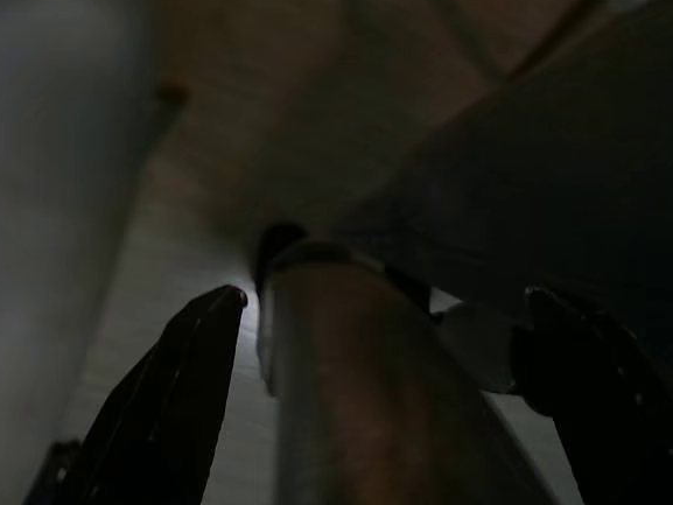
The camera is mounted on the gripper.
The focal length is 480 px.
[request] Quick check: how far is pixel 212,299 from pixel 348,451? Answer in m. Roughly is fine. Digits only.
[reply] 0.05
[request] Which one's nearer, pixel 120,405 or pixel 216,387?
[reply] pixel 120,405
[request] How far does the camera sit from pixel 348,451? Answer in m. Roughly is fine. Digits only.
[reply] 0.12
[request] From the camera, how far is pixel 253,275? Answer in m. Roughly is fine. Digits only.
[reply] 0.61
